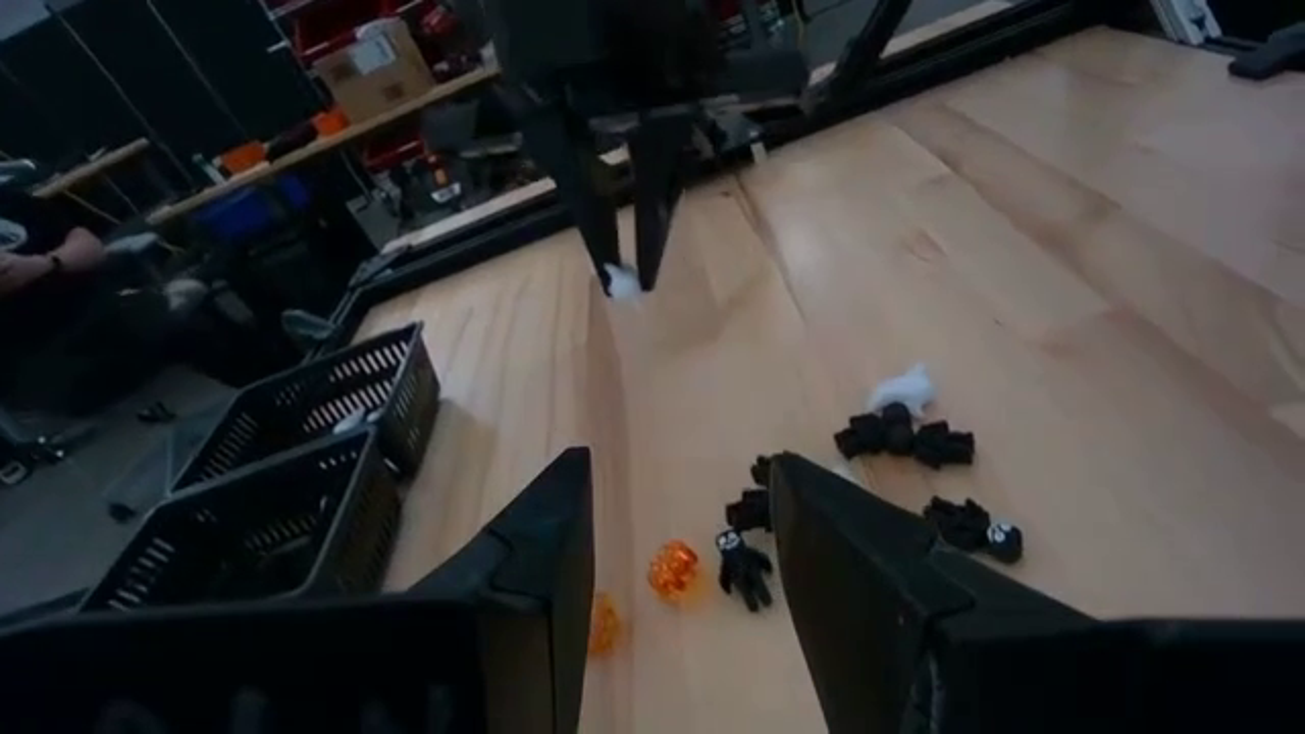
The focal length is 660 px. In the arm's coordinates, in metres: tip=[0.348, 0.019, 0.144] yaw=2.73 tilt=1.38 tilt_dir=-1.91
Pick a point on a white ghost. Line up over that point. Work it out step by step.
White ghost: pixel (908, 388)
Spot straight below the gripper: below the image
Gap right in the image ≈ 0.063 m
Gap up in the image ≈ 0.167 m
Image right, in the arm's axes = (cos(yaw), sin(yaw)) = (cos(2.73), sin(2.73)) = (-0.916, 0.400)
Image up, in the arm's axes = (-sin(yaw), cos(yaw)) = (-0.400, -0.916)
Move = gap right × image right + gap up × image up = 0.063 × (-0.916, 0.400) + 0.167 × (-0.400, -0.916) = (-0.125, -0.128) m
Target = tip + move = (0.348, 0.019) + (-0.125, -0.128) = (0.223, -0.109) m
Length of the move = √((-0.125)² + (-0.128)²) = 0.179 m
Lined up to begin with (within 0.02 m)? 0.179 ≥ 0.02, so no
